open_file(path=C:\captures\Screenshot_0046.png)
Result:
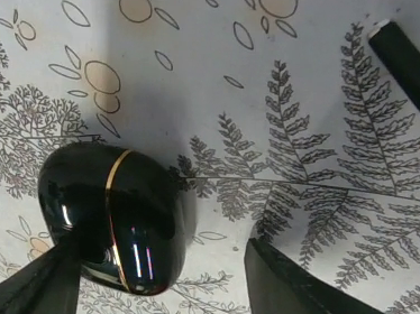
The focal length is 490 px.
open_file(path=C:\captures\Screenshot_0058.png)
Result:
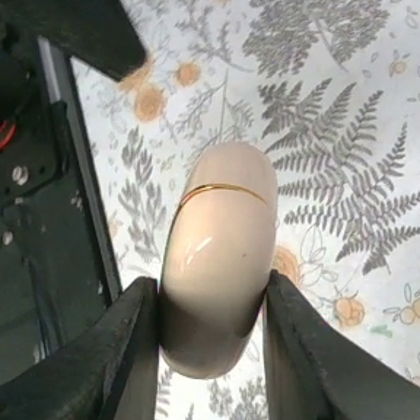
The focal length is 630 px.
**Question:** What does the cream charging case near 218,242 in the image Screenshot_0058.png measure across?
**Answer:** Something like 2.2 cm.

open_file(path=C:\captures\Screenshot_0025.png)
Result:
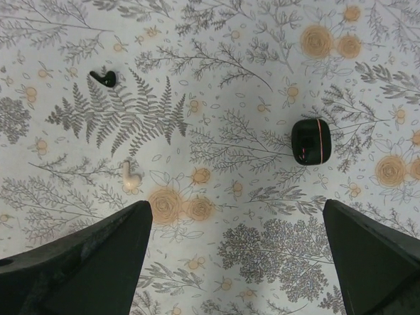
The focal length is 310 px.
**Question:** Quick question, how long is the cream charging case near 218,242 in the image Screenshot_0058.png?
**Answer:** I'd say 5.5 cm.

